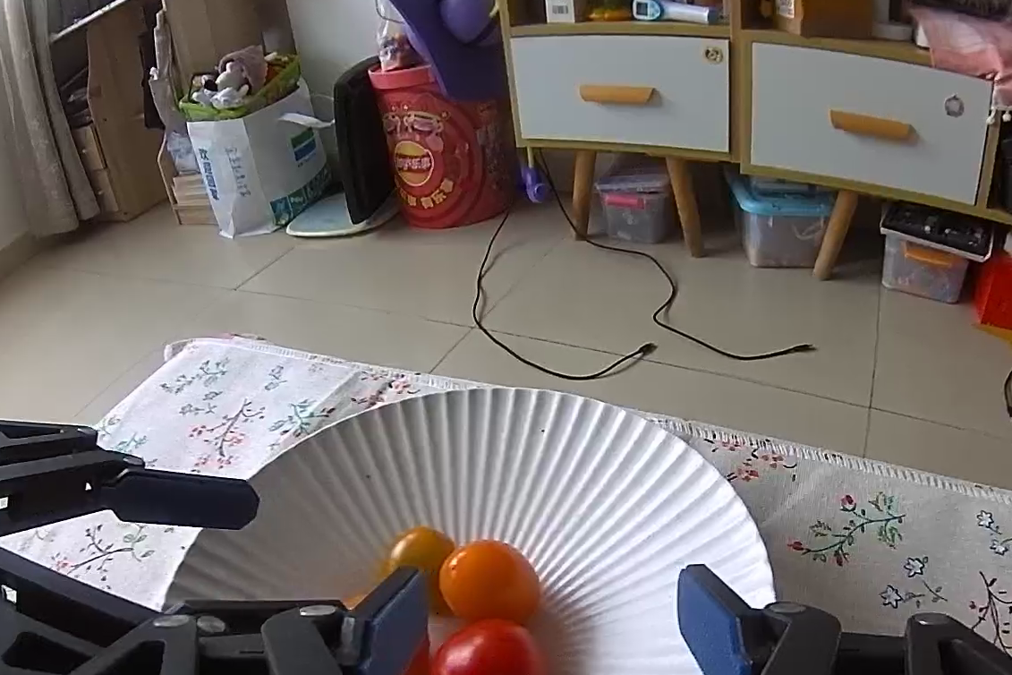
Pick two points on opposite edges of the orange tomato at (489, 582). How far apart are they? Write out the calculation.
True size ≈ 3.3 cm
Edges: (440, 582), (539, 582)
Apparent size = 539 − 440 = 99 px
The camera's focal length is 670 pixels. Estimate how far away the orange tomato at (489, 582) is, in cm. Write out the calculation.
Depth = focal length × true size / apparent size = 670 × 3.3 / 99 = 22.3 cm
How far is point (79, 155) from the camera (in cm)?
158.0
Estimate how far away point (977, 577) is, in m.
0.223
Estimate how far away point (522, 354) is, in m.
0.939
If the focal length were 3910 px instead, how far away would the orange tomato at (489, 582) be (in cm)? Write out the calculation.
Depth = focal length × true size / apparent size = 3910 × 3.3 / 99 = 130.3 cm
